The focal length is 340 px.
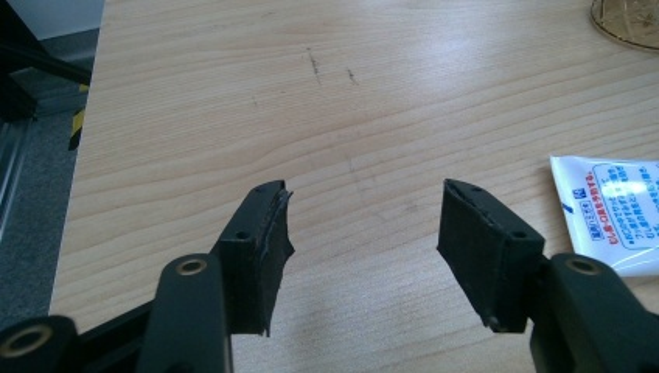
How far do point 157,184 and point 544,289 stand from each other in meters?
0.179

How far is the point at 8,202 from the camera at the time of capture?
101.9cm

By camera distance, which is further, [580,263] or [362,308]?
[362,308]

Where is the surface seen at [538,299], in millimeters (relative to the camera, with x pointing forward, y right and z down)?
(69, 43, 23)

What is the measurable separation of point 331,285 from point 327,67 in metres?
0.145

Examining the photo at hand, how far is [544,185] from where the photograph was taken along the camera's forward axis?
0.541 feet

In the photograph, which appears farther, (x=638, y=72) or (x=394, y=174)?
(x=638, y=72)

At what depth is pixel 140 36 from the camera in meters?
0.259

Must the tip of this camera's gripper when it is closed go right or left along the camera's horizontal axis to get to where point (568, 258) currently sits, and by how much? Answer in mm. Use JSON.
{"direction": "right", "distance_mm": 38}

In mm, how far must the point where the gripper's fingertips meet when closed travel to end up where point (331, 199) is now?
56

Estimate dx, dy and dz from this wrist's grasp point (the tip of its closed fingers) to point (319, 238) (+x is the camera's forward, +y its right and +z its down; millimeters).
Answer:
(45, -14, 17)

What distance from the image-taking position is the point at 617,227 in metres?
0.140

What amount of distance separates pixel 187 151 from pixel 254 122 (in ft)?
0.137

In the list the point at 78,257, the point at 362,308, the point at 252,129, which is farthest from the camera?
the point at 252,129

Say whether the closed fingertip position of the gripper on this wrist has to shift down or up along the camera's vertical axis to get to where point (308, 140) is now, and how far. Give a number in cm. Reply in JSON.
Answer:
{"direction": "up", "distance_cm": 3.3}

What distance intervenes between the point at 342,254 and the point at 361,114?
0.288ft

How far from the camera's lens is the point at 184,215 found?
0.557 ft

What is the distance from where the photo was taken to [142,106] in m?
0.216

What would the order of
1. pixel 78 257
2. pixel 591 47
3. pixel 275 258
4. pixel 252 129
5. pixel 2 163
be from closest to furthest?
pixel 275 258
pixel 78 257
pixel 252 129
pixel 591 47
pixel 2 163

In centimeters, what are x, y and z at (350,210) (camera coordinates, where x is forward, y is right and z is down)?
(16.5, 1.0, 1.2)

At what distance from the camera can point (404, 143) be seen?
0.608ft

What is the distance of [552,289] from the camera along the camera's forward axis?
0.064m

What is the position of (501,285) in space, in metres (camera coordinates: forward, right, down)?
(0.072, 0.037, 0.021)

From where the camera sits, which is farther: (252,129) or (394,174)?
(252,129)

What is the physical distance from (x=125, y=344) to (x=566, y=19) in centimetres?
30.9

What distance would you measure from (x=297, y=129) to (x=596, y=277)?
0.520 ft

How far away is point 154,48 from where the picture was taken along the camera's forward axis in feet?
0.817
